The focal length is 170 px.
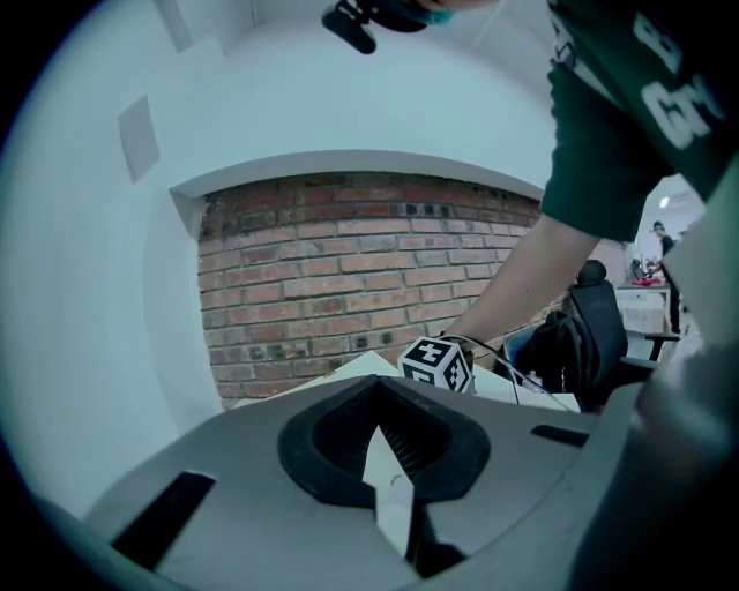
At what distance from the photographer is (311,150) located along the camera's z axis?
349 millimetres

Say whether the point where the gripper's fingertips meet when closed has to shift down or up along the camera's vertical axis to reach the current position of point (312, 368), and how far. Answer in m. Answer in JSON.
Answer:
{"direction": "down", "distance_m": 0.166}

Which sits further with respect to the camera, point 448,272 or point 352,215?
point 448,272

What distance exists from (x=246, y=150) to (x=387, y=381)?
0.58 metres

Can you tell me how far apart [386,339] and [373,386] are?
43.1 centimetres

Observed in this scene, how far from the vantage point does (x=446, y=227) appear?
56.8cm

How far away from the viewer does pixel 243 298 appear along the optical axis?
0.45m

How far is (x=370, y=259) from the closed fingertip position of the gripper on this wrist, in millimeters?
439

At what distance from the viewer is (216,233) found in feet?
1.43

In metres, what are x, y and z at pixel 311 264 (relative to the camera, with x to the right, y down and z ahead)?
(-0.177, -0.087, 0.488)

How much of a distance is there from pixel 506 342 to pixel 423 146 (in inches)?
28.65

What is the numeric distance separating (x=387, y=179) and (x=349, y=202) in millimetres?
164

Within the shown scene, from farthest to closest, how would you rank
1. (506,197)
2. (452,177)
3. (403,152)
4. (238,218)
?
(506,197) → (452,177) → (238,218) → (403,152)

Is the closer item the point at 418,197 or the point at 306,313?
the point at 306,313

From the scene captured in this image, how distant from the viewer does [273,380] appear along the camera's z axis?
0.45 m

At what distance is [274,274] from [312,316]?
169 millimetres

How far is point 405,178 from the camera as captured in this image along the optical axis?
1.793 ft

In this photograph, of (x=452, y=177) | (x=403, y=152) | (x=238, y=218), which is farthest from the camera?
(x=452, y=177)

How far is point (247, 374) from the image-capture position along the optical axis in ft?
1.45

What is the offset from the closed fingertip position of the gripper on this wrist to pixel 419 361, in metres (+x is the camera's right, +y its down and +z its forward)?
(0.053, 0.032, 0.098)

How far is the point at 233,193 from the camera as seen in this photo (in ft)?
1.46

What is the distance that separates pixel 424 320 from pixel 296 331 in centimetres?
39.3

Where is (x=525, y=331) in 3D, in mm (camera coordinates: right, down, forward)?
(637, 154, 576)

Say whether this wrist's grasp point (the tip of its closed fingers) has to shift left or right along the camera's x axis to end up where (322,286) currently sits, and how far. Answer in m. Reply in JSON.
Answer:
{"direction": "left", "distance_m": 0.150}

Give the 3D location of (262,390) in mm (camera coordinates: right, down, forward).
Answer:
(-336, 297, 447)

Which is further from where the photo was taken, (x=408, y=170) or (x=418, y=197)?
(x=418, y=197)

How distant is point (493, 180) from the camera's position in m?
0.52
